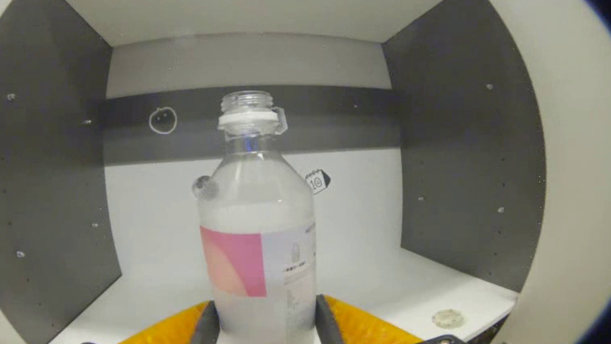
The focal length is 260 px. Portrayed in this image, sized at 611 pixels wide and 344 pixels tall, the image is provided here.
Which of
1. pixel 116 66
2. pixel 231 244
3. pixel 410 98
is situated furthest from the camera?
pixel 410 98

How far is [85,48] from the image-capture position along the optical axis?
8.16 inches

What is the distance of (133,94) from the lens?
30.9 centimetres

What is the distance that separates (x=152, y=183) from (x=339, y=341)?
34.0cm

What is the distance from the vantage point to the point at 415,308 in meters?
0.252

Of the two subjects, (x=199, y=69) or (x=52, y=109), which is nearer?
(x=52, y=109)

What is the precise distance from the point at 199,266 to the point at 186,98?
0.290 metres

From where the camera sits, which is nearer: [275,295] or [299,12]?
[275,295]

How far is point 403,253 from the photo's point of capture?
1.454 ft

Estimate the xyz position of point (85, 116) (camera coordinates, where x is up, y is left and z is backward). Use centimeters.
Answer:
(8.4, 28.1, -23.6)

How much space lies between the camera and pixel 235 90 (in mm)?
358

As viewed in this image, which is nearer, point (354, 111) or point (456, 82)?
point (456, 82)

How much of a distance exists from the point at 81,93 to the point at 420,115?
510 millimetres

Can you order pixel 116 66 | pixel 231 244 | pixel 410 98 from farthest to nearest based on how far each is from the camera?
pixel 410 98 → pixel 116 66 → pixel 231 244

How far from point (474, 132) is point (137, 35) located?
51.8 cm

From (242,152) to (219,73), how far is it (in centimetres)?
30.5

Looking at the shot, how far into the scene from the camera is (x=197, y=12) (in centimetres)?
26.1

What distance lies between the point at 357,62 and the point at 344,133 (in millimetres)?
157

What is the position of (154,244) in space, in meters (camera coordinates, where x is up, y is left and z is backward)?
(-0.126, 0.221, -0.323)

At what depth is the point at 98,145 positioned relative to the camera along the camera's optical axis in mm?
275

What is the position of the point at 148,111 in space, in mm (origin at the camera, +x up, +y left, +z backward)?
(104, 228, -318)

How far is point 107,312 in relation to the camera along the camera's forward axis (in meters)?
0.196

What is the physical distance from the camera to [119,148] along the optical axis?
30.5 cm
